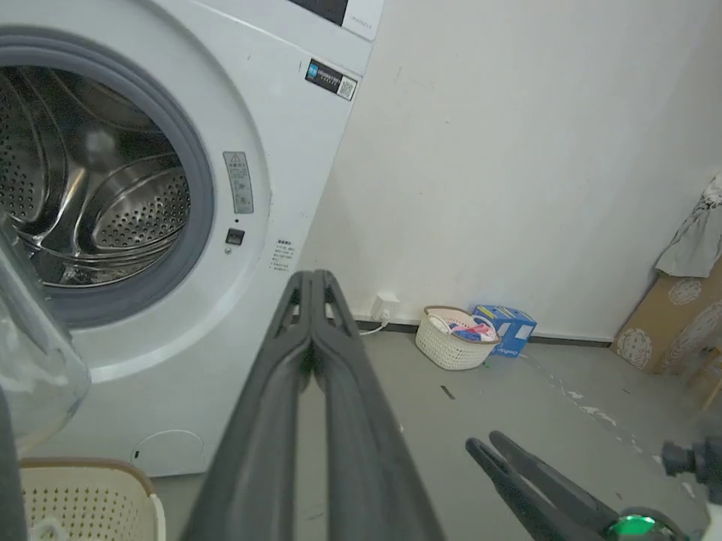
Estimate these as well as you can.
[request] What is the distance between the camera and the point at [502, 121]?
A) 0.57 metres B) 1.23 metres
[reply] B) 1.23 metres
[request] How far from the camera would you say the point at [482, 214] is?
A) 1.40 metres B) 2.55 metres
[reply] A) 1.40 metres
[request] If you measured straight from the point at [482, 214] to the point at [502, 121] with a ruler, what would you get?
A) 0.61 metres B) 0.33 metres
[reply] B) 0.33 metres
[request] What is the distance between the point at [331, 64] and the point at [693, 220], measured point to point?
A) 1.36 metres B) 2.29 metres C) 3.86 metres
[reply] B) 2.29 metres
